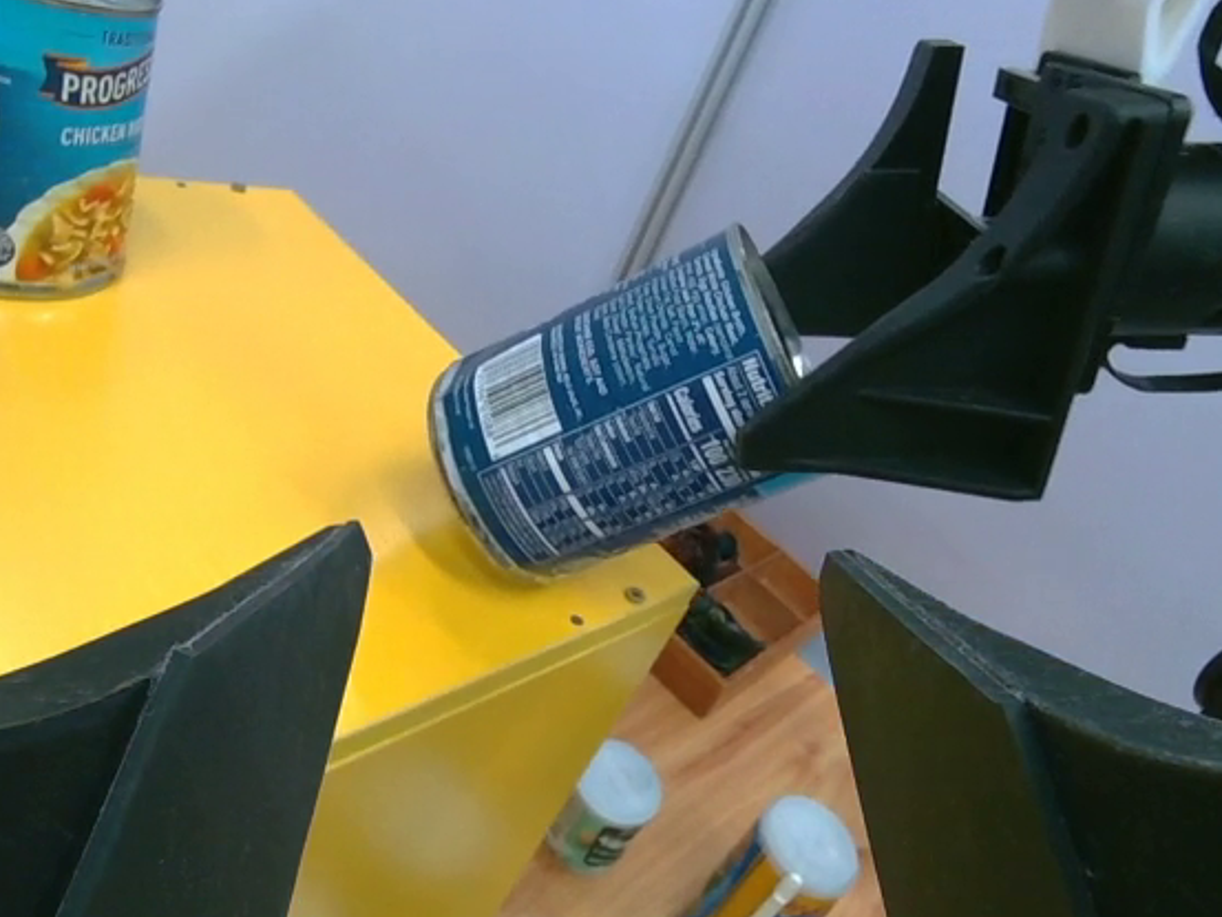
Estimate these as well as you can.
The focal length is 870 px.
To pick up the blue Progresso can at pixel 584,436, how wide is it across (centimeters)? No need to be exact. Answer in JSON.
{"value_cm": 8}
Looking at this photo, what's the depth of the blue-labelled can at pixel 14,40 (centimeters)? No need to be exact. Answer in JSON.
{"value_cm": 27}
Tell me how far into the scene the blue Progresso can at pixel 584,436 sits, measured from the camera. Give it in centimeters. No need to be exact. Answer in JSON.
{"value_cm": 25}
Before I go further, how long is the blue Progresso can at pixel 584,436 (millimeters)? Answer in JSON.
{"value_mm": 116}
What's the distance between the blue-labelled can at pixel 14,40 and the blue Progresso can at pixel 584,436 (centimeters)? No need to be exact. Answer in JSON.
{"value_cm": 22}
